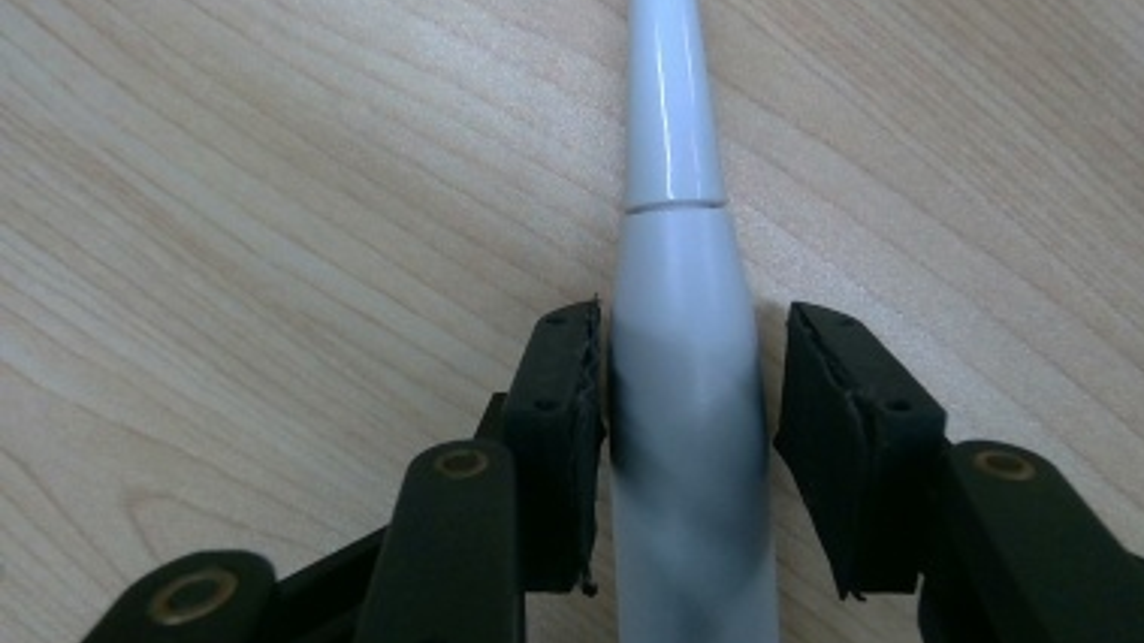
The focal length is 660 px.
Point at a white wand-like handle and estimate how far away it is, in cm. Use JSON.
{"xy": [665, 107], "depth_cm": 8.6}
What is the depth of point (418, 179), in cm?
11.3
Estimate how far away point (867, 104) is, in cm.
11.3
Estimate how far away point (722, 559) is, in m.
0.08
